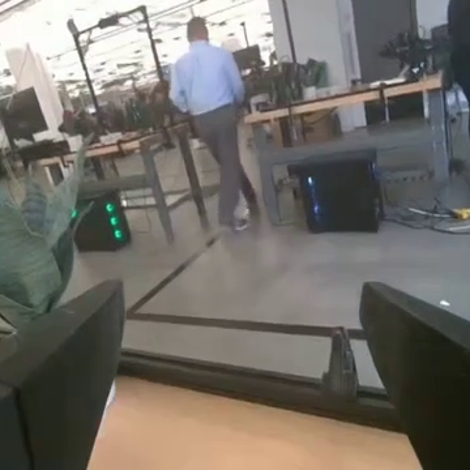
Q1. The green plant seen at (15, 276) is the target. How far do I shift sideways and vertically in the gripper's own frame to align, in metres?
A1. Move 0.156 m left and 0.082 m down.

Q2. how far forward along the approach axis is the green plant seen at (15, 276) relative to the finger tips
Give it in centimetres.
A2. Approximately 18.4 cm.

